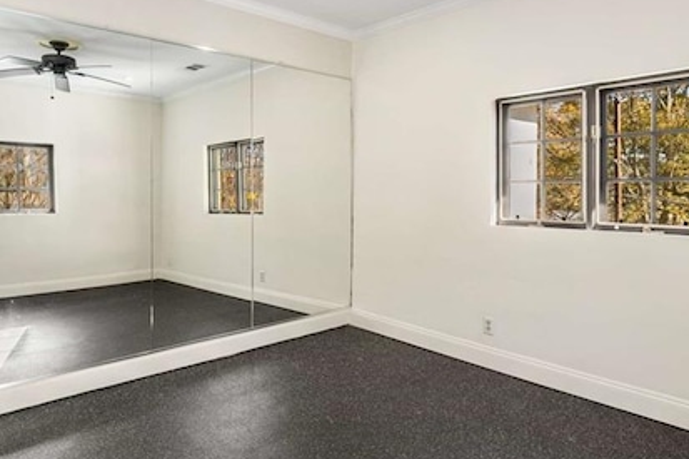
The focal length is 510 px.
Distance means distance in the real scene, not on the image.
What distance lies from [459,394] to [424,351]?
885 millimetres

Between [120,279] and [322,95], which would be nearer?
[120,279]

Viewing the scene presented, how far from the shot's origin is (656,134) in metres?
3.30

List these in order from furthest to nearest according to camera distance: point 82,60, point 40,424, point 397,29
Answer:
point 397,29, point 82,60, point 40,424

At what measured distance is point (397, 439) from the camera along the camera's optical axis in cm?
279

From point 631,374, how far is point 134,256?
341 cm

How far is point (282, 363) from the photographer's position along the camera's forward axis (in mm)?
3955

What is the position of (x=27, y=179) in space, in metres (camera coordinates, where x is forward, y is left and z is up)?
(3.22, 2.13, 0.34)

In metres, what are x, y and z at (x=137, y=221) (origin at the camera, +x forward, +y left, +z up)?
(3.73, 1.57, 0.06)

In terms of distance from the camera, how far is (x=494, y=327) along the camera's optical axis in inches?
155

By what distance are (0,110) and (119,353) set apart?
177cm

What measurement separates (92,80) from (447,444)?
3.22 metres

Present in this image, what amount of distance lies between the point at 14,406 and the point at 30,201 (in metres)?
1.31

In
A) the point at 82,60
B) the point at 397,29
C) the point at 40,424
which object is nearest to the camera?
the point at 40,424

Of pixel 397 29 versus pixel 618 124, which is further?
pixel 397 29

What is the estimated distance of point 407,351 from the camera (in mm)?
4329

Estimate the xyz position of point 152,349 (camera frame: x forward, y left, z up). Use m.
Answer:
(3.62, 1.41, -0.88)

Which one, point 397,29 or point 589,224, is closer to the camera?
point 589,224

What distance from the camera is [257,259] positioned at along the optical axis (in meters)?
4.52

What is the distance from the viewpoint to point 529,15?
3690 mm

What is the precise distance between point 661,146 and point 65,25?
3.74 metres

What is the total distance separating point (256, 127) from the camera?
4.44m

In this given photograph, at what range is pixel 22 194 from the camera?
125 inches
